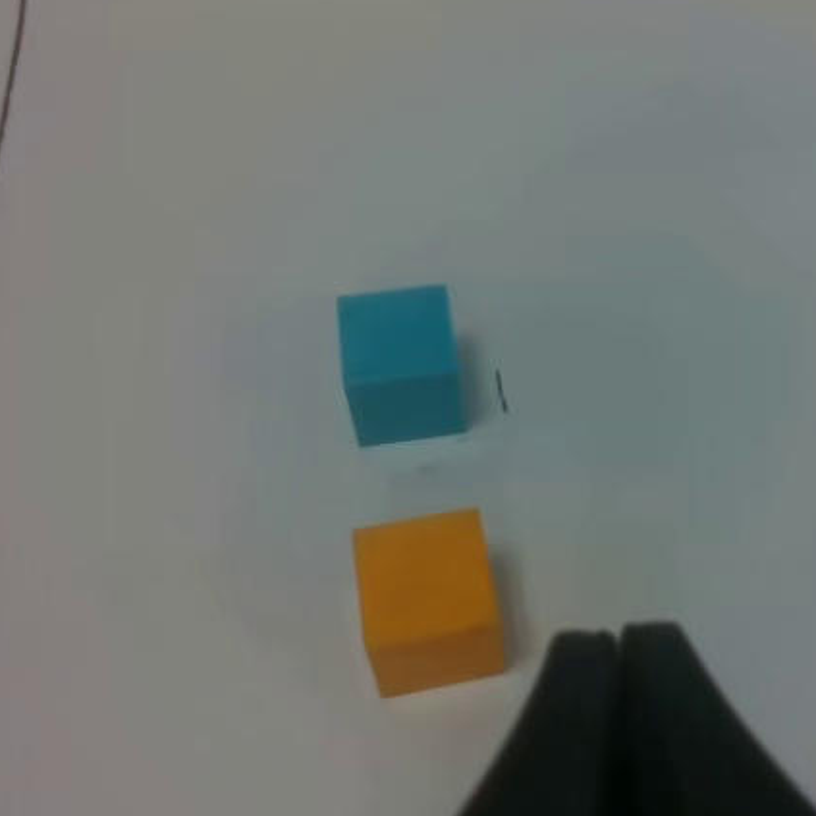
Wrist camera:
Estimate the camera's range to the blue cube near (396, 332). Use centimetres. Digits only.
41
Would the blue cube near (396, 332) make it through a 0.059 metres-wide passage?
yes
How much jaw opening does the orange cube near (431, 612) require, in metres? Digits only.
0.04
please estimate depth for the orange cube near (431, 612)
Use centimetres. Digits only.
35
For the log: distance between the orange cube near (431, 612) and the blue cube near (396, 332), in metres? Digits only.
0.11
